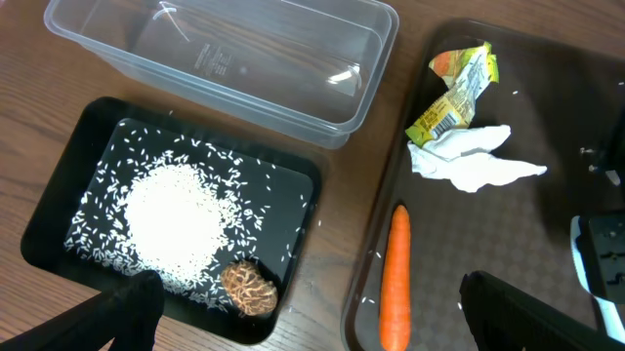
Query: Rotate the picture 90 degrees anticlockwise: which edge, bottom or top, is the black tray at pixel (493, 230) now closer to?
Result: Top.
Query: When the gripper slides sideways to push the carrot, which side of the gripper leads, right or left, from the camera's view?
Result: Right.
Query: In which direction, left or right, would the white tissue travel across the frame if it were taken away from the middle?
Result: Right.
